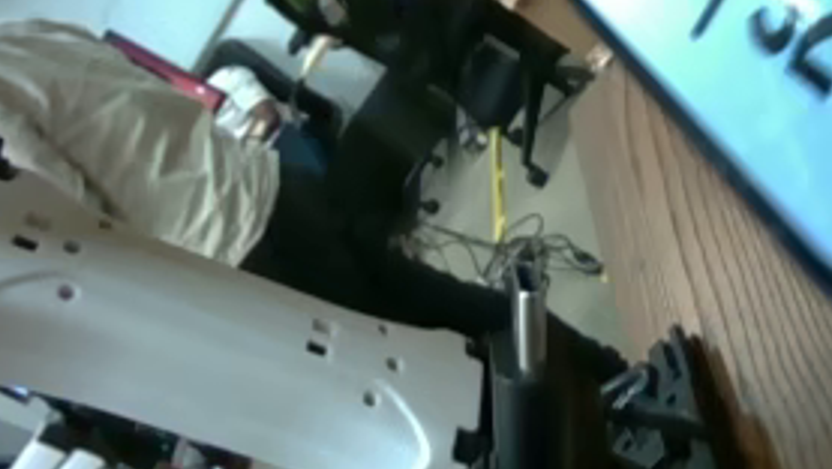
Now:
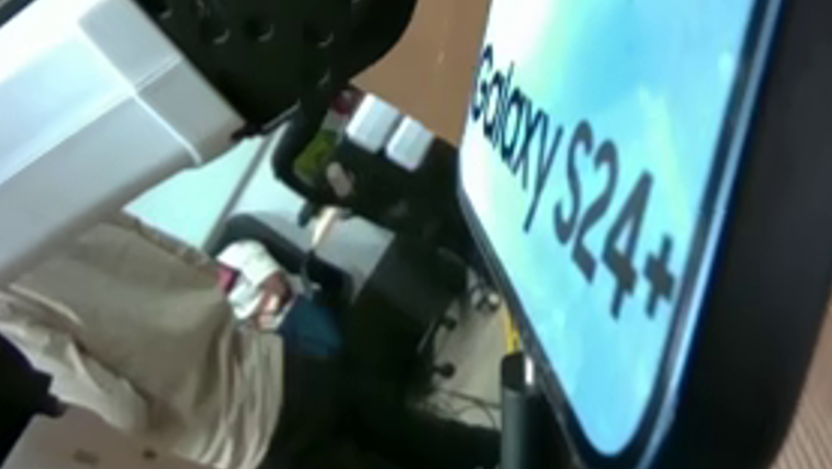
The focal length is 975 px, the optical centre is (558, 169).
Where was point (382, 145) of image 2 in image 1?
out of view
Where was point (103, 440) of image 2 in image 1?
[56, 207]
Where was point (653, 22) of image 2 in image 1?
moved
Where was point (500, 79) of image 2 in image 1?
moved
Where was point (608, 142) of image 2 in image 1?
moved
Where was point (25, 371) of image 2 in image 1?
out of view
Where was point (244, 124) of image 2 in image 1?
out of view
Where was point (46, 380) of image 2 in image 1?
out of view
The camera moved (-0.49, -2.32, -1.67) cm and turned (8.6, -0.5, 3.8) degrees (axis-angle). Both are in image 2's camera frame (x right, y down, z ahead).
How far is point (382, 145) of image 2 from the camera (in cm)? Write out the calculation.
Same point in image 1: out of view, so can't triangulate
Depth by eye ~ 148.3 cm
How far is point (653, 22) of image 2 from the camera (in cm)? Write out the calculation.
Same point in image 1: it moved, so can't triangulate
Depth by eye ~ 5.9 cm
